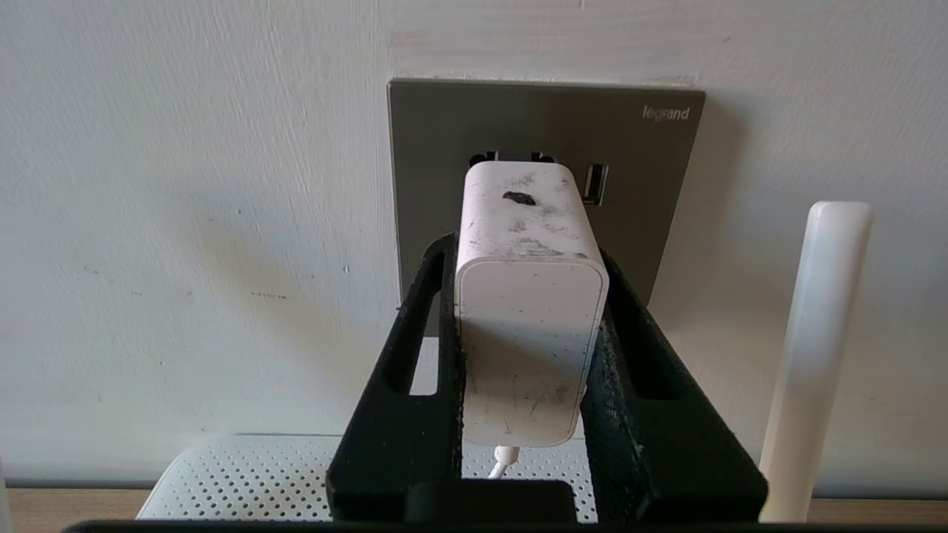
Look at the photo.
Guess the length of the adapter. I need it in cm. Answer: Around 7 cm long.
How much jaw opening does the adapter require in cm? Answer: My estimate is 3 cm.
what depth is the dark grey wall socket at
I need it in cm. Answer: It's roughly 14 cm from the lens.
depth check: the adapter vs the white router, which is farther Answer: Looks like the white router.
